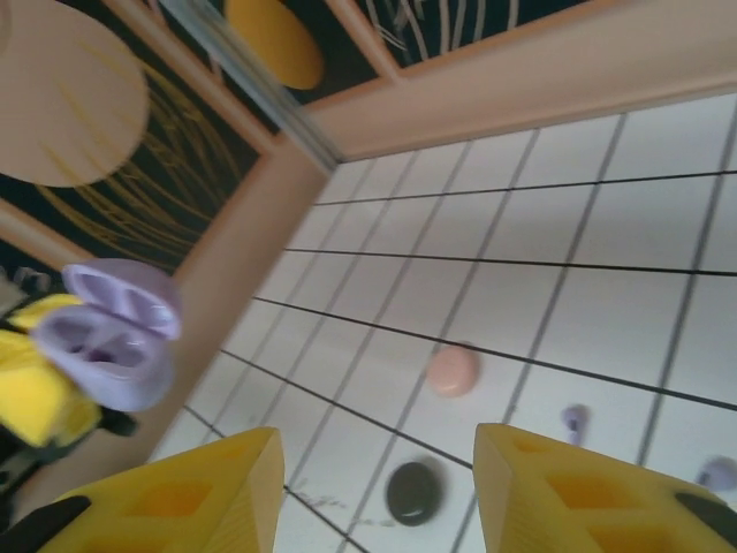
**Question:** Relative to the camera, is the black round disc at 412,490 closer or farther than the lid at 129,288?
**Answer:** farther

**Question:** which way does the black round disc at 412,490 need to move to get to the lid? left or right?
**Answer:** left

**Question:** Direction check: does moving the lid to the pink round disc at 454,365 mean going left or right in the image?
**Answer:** right

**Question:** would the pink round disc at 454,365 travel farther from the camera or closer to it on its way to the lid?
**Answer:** closer

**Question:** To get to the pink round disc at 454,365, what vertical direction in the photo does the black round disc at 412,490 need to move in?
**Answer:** up

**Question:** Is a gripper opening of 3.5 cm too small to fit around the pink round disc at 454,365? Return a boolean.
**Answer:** true

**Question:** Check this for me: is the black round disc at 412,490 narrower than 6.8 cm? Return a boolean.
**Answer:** true

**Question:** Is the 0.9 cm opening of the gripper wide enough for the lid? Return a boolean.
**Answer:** false

